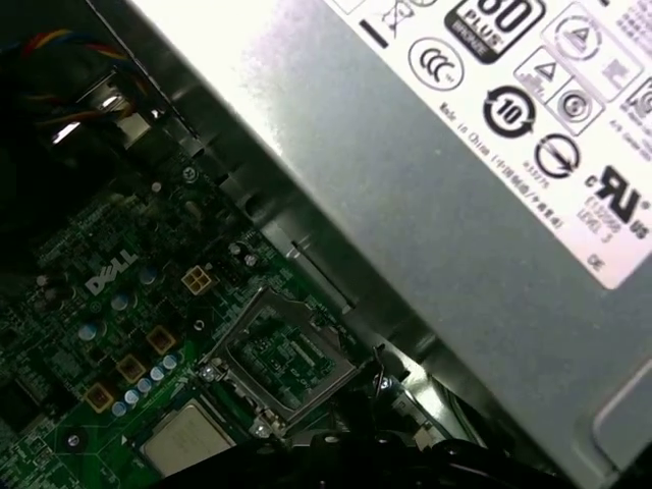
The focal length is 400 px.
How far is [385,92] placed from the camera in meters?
0.051

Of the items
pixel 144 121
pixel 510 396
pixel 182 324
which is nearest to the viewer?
pixel 510 396

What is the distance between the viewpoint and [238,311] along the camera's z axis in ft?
0.616

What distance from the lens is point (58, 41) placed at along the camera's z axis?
11.0cm

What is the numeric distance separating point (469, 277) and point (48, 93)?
0.158 m

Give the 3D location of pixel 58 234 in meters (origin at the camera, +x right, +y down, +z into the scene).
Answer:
(-0.126, -0.007, 0.187)

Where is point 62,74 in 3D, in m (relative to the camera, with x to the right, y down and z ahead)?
(-0.093, -0.061, 0.140)

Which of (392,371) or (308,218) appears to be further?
(392,371)

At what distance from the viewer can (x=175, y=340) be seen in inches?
7.03

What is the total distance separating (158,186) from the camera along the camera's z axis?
0.586 ft

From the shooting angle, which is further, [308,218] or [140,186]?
[140,186]

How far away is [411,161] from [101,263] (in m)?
0.180

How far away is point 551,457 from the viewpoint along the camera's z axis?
0.159 ft

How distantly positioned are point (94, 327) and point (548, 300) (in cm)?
19.2

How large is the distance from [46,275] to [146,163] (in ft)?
0.223

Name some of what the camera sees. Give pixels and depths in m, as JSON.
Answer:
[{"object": "grey power box", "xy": [438, 174], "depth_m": 0.050}]

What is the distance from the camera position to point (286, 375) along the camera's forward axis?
186mm

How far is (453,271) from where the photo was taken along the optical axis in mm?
49
